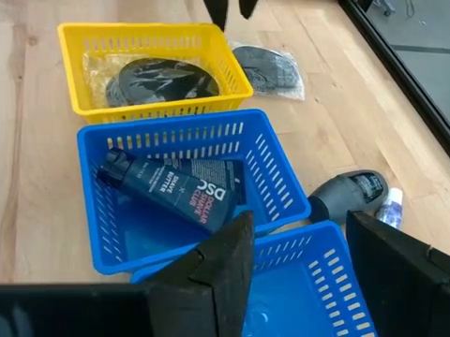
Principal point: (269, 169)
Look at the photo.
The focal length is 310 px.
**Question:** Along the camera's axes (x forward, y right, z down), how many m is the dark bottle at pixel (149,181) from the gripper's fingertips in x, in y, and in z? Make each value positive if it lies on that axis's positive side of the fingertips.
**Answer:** (0.109, -0.097, -0.011)

